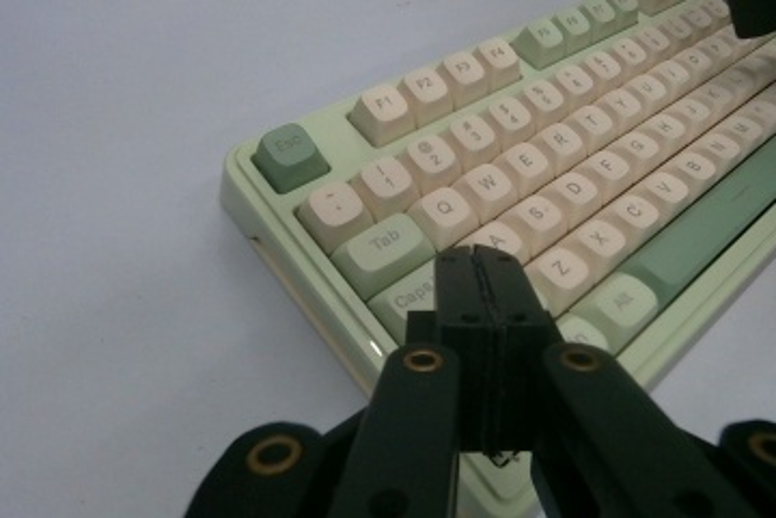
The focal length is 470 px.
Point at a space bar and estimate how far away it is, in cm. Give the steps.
Pixel: (677, 253)
Opposite edges: (706, 194), (742, 231)
Size in pixels = sqrt((742 - 706)**2 + (231 - 194)**2) = 52 px
Actual size ~ 1.7 cm
Depth = focal length * actual size / size in pixels = 470 * 1.7 / 52 = 15.4 cm
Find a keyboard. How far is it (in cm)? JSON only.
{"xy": [624, 145], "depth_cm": 17.5}
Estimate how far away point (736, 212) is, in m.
0.162
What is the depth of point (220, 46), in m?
0.240
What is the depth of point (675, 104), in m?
0.194
